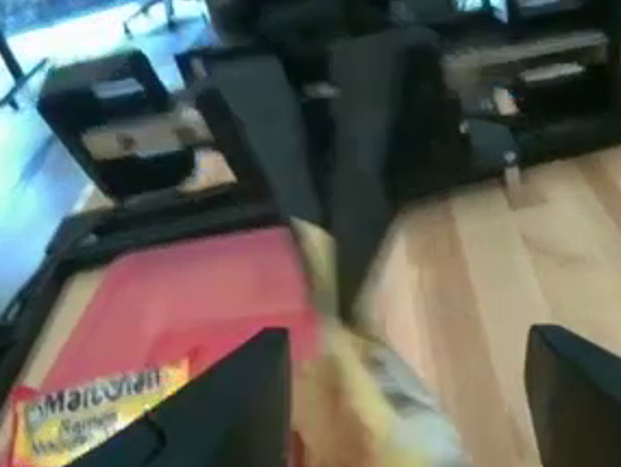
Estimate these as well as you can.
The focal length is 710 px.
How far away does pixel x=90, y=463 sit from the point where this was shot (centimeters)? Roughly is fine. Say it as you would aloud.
Seven centimetres
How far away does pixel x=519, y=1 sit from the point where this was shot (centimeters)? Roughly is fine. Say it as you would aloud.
Twenty centimetres
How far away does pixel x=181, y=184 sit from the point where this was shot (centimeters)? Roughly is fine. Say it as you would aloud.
Twenty-seven centimetres
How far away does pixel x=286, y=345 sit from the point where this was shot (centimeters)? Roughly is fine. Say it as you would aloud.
Ten centimetres
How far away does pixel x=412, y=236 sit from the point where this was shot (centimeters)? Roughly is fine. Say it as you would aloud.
Fifty-seven centimetres
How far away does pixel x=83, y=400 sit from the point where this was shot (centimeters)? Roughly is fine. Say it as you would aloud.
Thirty-eight centimetres
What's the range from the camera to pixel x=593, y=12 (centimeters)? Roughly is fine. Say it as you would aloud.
Twenty centimetres
